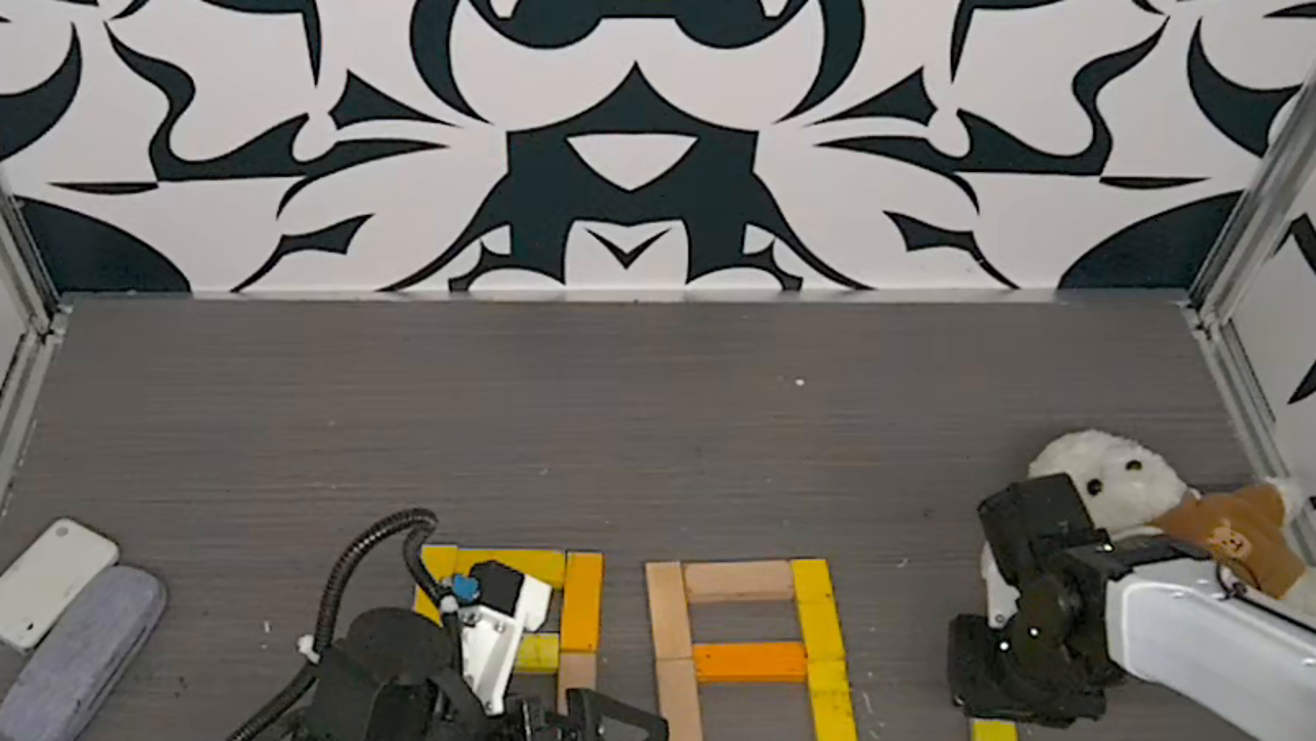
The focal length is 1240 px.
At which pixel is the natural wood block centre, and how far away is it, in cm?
(669, 577), 101.6 cm
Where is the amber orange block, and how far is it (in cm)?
(584, 579), 102.4 cm
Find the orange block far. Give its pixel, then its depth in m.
(784, 663), 0.971 m
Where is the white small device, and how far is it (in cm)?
(51, 576), 100.2 cm
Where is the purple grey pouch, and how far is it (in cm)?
(89, 658), 94.6 cm
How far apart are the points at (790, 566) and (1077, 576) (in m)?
0.349
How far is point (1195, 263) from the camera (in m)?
1.263
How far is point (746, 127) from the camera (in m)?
1.132
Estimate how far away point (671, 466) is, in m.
1.106
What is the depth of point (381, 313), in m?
1.255
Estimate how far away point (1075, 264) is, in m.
1.260
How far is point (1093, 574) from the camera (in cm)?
68.0
